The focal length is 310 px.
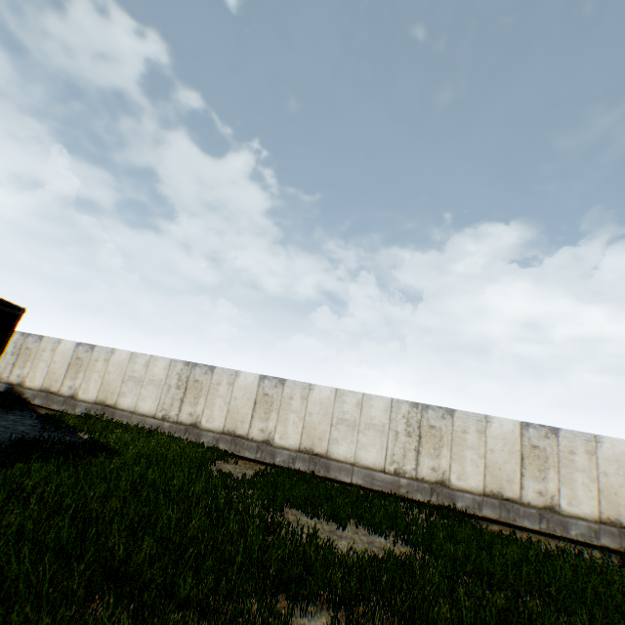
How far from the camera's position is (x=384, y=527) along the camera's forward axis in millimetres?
8438

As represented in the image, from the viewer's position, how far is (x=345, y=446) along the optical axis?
43.4 feet

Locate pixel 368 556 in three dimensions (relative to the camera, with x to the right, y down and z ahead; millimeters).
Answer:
(1260, 5467, 7012)

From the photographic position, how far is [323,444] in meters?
13.4

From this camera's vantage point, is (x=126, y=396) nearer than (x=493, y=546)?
No

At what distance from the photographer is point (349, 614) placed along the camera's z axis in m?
4.75

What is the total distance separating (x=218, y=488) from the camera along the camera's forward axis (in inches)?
359

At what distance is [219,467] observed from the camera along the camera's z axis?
476 inches

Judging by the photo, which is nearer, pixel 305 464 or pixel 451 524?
pixel 451 524

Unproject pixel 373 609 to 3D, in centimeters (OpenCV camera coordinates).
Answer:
(97, 473, 497)

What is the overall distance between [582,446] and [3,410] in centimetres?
2479

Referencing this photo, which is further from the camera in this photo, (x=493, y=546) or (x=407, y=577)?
(x=493, y=546)

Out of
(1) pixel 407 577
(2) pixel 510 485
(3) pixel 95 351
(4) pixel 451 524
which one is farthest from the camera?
(3) pixel 95 351

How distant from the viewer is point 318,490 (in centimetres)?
1070

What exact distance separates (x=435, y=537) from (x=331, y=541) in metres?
3.27

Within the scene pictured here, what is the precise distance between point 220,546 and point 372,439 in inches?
344

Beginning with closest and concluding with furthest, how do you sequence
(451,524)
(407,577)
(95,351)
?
1. (407,577)
2. (451,524)
3. (95,351)

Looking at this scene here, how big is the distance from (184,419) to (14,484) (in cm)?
841

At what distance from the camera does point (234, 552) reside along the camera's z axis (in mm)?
5922

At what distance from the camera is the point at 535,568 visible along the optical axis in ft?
25.6

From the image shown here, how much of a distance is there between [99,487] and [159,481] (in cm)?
136

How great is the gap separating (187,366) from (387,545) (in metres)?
11.9

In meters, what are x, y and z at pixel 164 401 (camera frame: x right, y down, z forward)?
(-7.29, 4.40, 15.40)
